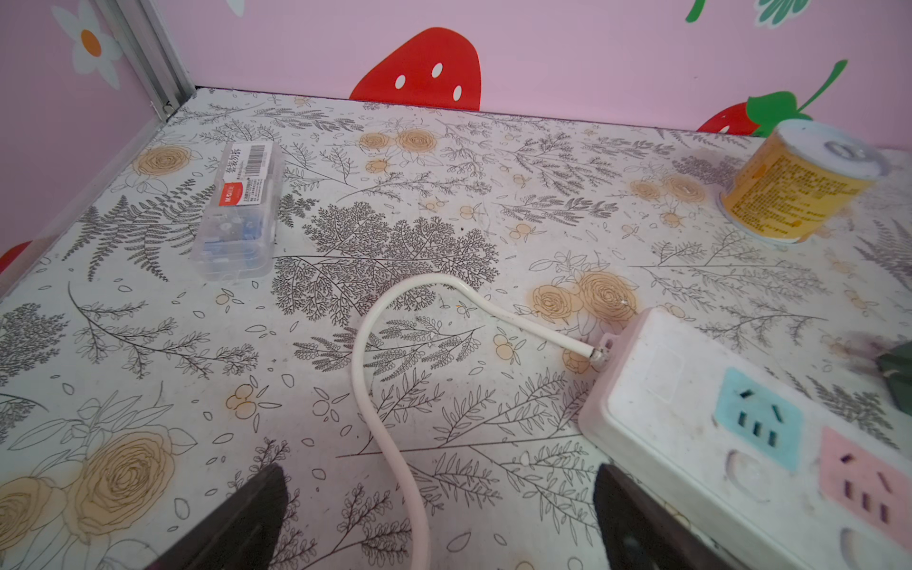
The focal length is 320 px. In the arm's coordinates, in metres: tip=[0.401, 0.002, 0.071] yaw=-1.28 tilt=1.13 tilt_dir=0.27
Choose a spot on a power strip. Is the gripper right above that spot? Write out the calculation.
Power strip: at (730, 444)
Going straight down, the gripper lands at: (433, 512)
Gap right in the picture ≈ 0.131 m
Gap up in the picture ≈ 0.019 m
Picture right, in the arm's axes = (cos(yaw), sin(yaw)) = (cos(-1.28), sin(-1.28)) = (0.287, -0.958)
Picture up, in the arm's axes = (-sin(yaw), cos(yaw)) = (0.958, 0.287)
Move = gap right × picture right + gap up × picture up = 0.131 × (0.287, -0.958) + 0.019 × (0.958, 0.287) = (0.056, -0.120) m
Target = tip + move = (0.401, 0.002) + (0.056, -0.120) = (0.457, -0.118) m
Distance to move = √(0.056² + (-0.120)²) = 0.132 m
Lined up (within 0.02 m)? 0.132 ≥ 0.02, so no
